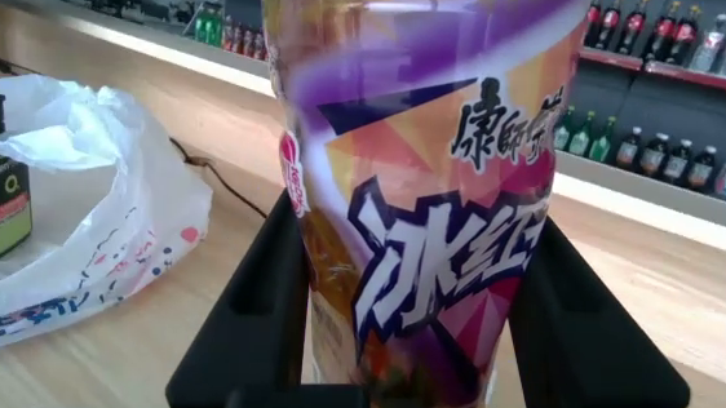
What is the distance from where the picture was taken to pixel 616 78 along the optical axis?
158.8cm

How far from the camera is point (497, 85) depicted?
0.218 ft

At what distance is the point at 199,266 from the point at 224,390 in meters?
0.427

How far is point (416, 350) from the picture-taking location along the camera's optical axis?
89 mm

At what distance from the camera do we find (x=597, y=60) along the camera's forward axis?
1.604m

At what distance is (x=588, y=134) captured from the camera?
1.657m

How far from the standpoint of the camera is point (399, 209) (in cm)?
7.5

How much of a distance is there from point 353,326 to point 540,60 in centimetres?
6.3

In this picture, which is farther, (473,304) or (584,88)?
(584,88)

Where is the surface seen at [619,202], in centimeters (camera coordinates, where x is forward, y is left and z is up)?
(36.5, -22.9, 0.1)

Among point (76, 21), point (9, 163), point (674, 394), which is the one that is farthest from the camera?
point (76, 21)

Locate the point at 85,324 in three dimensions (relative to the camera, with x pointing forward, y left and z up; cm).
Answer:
(35.7, 23.6, -10.3)

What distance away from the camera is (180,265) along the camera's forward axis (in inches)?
17.90

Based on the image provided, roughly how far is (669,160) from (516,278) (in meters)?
1.731

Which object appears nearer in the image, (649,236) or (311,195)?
(311,195)

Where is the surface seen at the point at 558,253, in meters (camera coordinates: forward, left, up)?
(0.093, -0.044, -0.011)

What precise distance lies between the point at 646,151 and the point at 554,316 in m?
1.773

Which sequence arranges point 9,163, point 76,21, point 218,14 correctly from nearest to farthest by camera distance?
point 9,163 < point 76,21 < point 218,14

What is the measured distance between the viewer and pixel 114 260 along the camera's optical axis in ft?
1.105

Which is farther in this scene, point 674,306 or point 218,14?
point 218,14

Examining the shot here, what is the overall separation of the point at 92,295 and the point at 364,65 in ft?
1.170

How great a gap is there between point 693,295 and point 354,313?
50.9cm

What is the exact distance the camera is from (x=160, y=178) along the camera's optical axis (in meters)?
0.398
